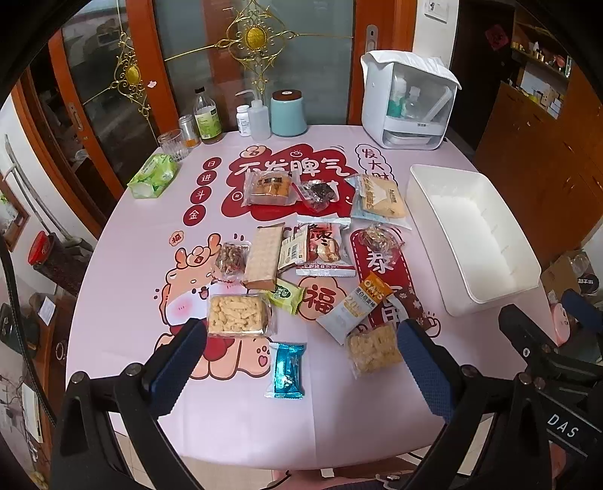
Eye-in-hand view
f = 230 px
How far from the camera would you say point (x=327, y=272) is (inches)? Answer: 14.7 inches.
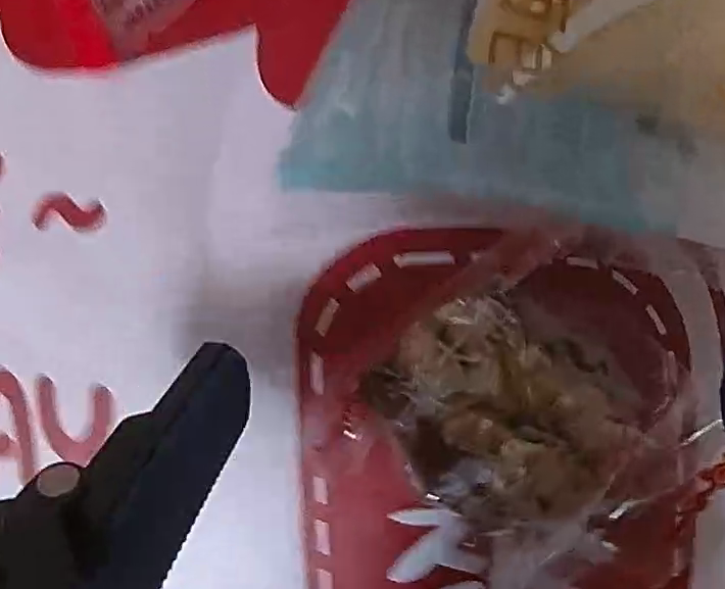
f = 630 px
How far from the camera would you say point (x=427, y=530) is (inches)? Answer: 5.6 inches.
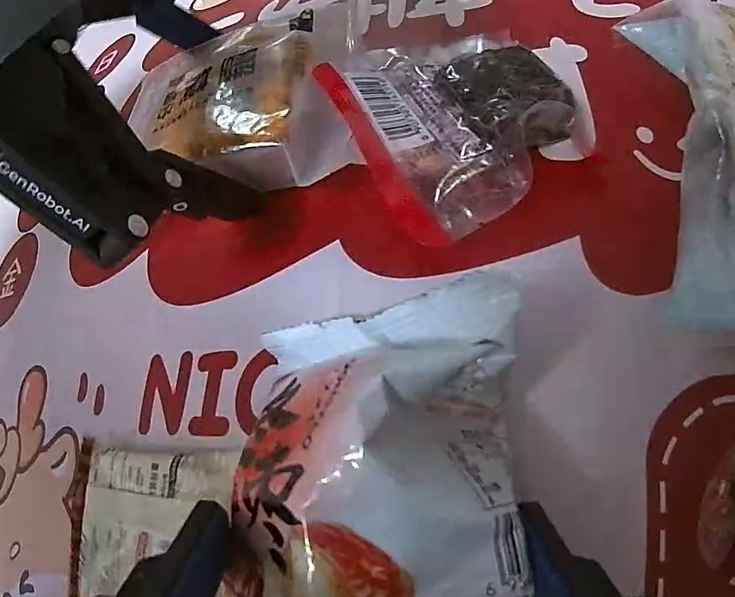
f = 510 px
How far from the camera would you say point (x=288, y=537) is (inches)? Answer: 3.6 inches.
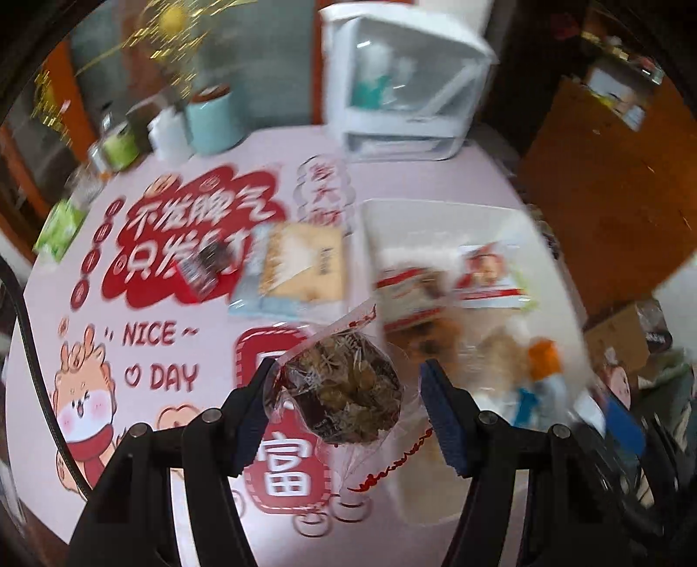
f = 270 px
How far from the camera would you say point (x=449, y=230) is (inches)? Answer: 13.1 inches.
